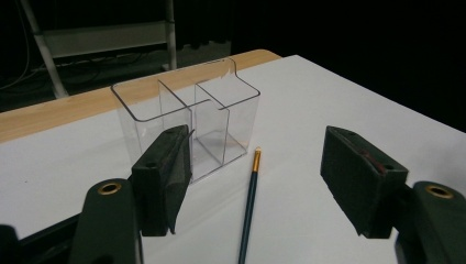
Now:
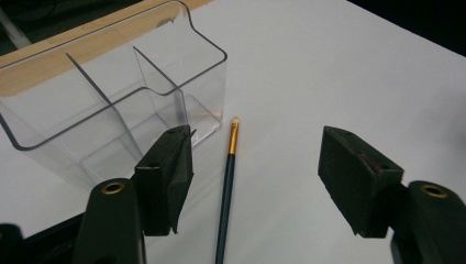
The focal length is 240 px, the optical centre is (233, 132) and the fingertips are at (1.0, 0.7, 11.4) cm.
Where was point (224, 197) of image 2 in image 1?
[248, 202]
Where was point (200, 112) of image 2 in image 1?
[231, 141]
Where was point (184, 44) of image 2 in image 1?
[228, 87]
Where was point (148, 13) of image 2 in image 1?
[209, 65]
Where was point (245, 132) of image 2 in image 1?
[265, 159]
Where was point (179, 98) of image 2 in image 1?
[226, 115]
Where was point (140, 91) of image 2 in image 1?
[205, 102]
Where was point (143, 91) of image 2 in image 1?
[207, 102]
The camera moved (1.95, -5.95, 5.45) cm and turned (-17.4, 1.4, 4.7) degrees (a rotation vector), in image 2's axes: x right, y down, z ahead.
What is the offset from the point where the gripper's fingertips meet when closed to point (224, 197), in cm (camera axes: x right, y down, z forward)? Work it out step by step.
Same point in image 1: (248, 202)
Lens distortion: small
With the camera's turn undone = (248, 202) rotated by (17.4, -1.4, -4.7) degrees = (244, 126)
Shift in y = 126 - 197 = -71 px
Pixels from centre = 126 - 132 = -6 px
Depth = (focal length * move down - pixels from centre * move ahead) / shift = (240 * (-5.95) - (-6) * 5.45) / (-71) = (-1428 - (-32.7)) / (-71) = -1395.3 / (-71) = 19.7 cm
Right of the camera = (x - centre x) * depth / focal length = (224 - 233) * 19.7 / 240 = -0.7 cm
Down from the camera = (y - centre y) * depth / focal length = (197 - 132) * 19.7 / 240 = 5.3 cm
From the fingertips = (right, down, depth) - fingertips = (-0.7, 5.3, 19.7) - (1.0, 0.7, 11.4) = (-1.7, 4.6, 8.3) cm
Between the fingers? no
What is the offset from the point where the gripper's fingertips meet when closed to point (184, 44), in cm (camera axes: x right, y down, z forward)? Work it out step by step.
Same point in image 1: (228, 87)
Lens distortion: small
With the camera's turn undone = (228, 87) rotated by (17.4, -1.4, -4.7) degrees = (214, 5)
Shift in y = 5 - 44 = -39 px
Pixels from centre = 5 - 132 = -127 px
Depth = (focal length * move down - pixels from centre * move ahead) / shift = (240 * (-5.95) - (-127) * 5.45) / (-39) = (-1428 - (-692.15)) / (-39) = -735.85 / (-39) = 18.9 cm
Right of the camera = (x - centre x) * depth / focal length = (184 - 233) * 18.9 / 240 = -3.9 cm
Down from the camera = (y - centre y) * depth / focal length = (44 - 132) * 18.9 / 240 = -6.9 cm
From the fingertips = (right, down, depth) - fingertips = (-3.9, -6.9, 18.9) - (1.0, 0.7, 11.4) = (-4.9, -7.6, 7.5) cm
Between the fingers? no
